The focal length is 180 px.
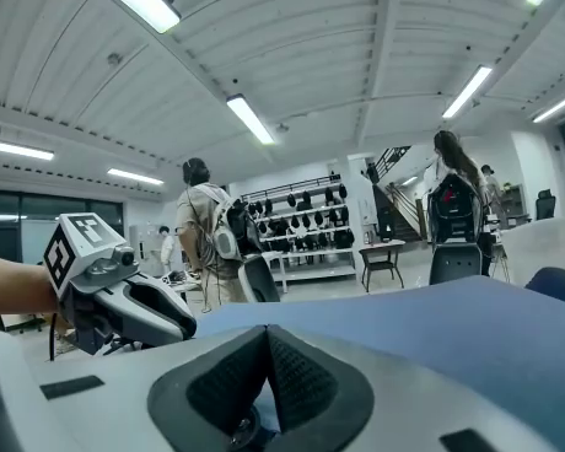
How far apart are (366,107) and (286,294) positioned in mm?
3352

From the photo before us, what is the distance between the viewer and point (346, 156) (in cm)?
391.3

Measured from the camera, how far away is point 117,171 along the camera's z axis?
99.44 inches

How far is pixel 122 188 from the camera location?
3.83 m

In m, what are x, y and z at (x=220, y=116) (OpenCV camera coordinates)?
(-0.916, -1.682, 2.505)

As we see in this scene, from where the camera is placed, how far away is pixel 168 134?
2.58 m

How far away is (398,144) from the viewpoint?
143.01 inches

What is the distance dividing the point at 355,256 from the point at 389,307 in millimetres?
3337

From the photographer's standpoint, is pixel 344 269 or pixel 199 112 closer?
pixel 199 112

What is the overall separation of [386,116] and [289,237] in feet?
9.80

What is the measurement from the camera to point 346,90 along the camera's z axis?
2.34 meters

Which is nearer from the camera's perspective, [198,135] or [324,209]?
[198,135]

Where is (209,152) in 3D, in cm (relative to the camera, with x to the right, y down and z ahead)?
(-146.3, -149.9, 347.2)

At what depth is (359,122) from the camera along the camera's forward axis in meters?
3.14

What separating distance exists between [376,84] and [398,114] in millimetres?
1402

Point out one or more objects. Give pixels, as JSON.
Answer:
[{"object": "hall", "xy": [204, 230]}]

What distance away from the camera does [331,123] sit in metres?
3.20
